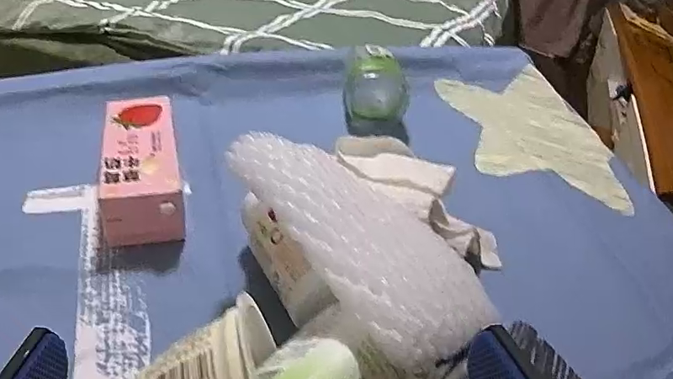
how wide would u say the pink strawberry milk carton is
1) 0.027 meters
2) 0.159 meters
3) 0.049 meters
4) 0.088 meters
3
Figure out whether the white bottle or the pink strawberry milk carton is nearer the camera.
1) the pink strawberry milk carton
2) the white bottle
2
